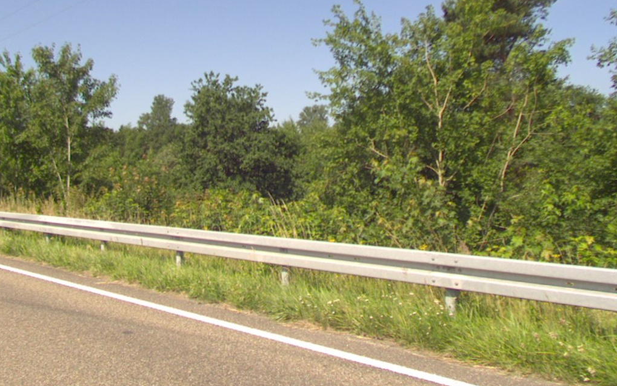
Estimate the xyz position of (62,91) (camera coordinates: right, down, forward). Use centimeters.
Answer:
(-905, -363, 2123)

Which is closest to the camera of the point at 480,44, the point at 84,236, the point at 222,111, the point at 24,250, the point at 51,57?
the point at 84,236

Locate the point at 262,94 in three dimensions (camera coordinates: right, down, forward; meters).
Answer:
(-2.92, -6.07, 37.96)

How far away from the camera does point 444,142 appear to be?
1410 centimetres

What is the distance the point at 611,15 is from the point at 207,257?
8.32 m

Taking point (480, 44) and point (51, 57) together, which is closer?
point (480, 44)

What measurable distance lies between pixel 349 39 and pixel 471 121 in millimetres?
3123

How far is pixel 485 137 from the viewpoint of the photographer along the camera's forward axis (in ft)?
44.3

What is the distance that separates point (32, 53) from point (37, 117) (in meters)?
2.32

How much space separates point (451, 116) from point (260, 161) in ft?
72.1

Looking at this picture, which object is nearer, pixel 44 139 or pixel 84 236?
pixel 84 236

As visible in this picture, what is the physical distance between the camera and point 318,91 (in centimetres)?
1274

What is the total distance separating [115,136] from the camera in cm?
2238

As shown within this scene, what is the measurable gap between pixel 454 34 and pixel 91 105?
43.6 feet

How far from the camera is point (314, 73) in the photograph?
14074 millimetres

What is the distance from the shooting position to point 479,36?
13259 mm

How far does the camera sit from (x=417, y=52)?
47.9 feet

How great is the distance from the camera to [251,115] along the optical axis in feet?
121

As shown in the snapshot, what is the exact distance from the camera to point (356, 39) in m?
13.5

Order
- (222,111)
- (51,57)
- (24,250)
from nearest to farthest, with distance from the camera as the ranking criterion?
(24,250) → (51,57) → (222,111)

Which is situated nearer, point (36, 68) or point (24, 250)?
point (24, 250)

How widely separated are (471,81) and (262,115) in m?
24.3

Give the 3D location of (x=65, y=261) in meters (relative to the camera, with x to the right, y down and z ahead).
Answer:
(-3.91, 1.08, 9.38)
